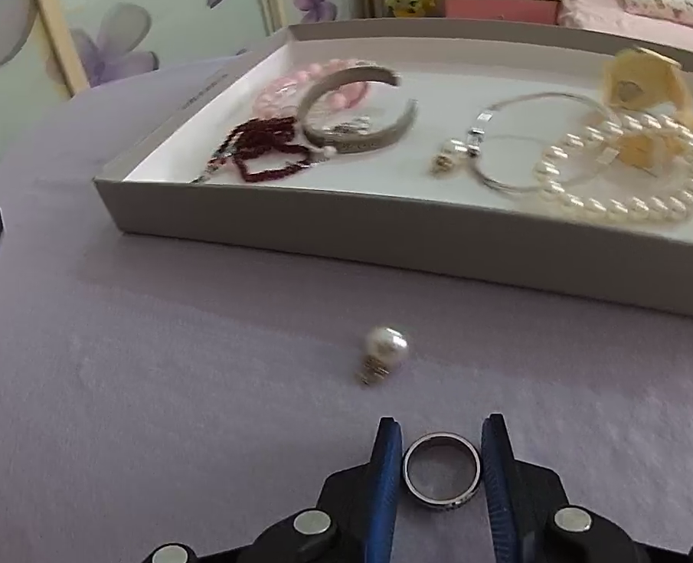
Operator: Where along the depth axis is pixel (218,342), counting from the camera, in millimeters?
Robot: Pixel (218,342) sits about 169 mm away.
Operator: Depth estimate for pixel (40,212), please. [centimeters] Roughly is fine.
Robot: The camera is 29 cm from pixel (40,212).
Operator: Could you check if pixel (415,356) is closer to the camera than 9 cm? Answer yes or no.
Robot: no
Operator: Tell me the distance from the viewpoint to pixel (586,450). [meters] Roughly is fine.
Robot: Maybe 0.11 m.
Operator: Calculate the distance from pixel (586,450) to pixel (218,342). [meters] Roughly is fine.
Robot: 0.13 m
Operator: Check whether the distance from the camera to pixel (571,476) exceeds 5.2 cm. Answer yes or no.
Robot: yes
